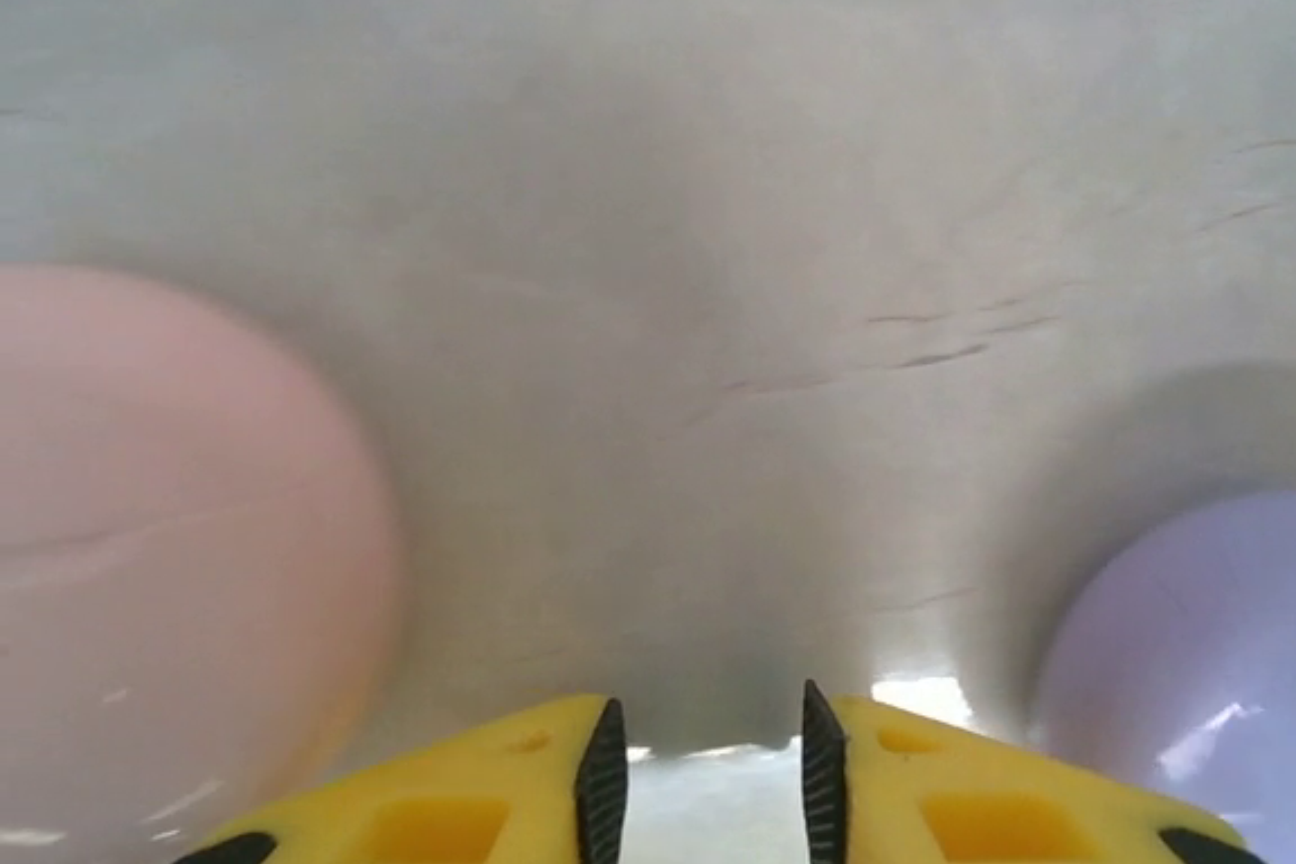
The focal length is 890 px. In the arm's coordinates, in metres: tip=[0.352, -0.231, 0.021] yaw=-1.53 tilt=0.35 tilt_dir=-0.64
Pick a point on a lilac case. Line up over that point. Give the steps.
Lilac case: at (1283, 687)
Spot straight below the gripper: (708, 728)
Gap right in the image: about 0.052 m
Gap up in the image: about 0.009 m
Image right, in the arm's axes = (cos(yaw), sin(yaw)) = (cos(-1.53), sin(-1.53)) = (0.041, -0.999)
Image up, in the arm's axes = (-sin(yaw), cos(yaw)) = (0.999, 0.041)
Move = gap right * image right + gap up * image up = 0.052 * (0.041, -0.999) + 0.009 * (0.999, 0.041) = (0.011, -0.052) m
New position = tip + move = (0.352, -0.231) + (0.011, -0.052) = (0.363, -0.283) m
Length of the move = sqrt(0.011^2 + (-0.052)^2) = 0.053 m
Lined up to begin with (within 0.02 m)? 0.053 >= 0.02, so no
